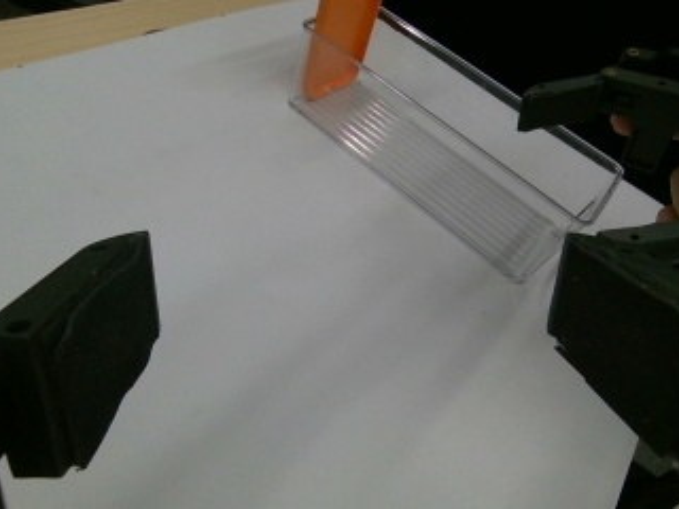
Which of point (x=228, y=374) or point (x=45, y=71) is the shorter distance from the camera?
Point (x=228, y=374) is in front.

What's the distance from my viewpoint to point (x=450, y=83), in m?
Estimated at 0.436 m.

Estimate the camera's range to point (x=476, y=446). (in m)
The depth is 0.266 m.

